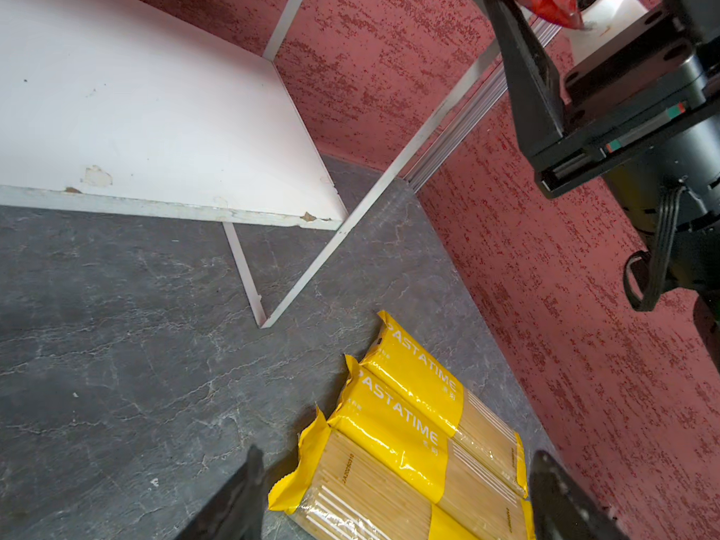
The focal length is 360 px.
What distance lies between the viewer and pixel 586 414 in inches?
23.63

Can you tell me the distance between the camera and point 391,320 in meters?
0.47

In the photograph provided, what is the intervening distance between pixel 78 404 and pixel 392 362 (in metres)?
0.29

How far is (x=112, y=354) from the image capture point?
0.990 ft

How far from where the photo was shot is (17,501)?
0.23 m

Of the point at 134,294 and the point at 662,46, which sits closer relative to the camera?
the point at 662,46

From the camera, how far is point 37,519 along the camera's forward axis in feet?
0.76

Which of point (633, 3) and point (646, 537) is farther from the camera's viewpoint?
point (646, 537)

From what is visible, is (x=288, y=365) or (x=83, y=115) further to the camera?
(x=288, y=365)

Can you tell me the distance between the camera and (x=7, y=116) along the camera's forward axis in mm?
181

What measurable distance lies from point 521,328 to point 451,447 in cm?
36.4

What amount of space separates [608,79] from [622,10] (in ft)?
0.21

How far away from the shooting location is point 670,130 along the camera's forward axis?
0.443 feet

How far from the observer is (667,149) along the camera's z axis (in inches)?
5.72

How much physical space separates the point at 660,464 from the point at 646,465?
0.066 feet

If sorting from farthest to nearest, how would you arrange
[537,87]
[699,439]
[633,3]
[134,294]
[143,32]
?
1. [699,439]
2. [134,294]
3. [143,32]
4. [633,3]
5. [537,87]

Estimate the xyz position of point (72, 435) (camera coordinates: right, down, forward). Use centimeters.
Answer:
(-18.9, 10.4, 26.2)

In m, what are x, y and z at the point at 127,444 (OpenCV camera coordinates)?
(-0.163, 0.116, 0.275)

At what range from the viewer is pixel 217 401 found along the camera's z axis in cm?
32.4

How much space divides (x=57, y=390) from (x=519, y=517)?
463 millimetres

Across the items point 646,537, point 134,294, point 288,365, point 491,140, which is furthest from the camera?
point 491,140

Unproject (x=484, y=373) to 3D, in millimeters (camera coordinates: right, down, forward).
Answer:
(212, 163, 580)

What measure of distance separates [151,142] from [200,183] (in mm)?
33
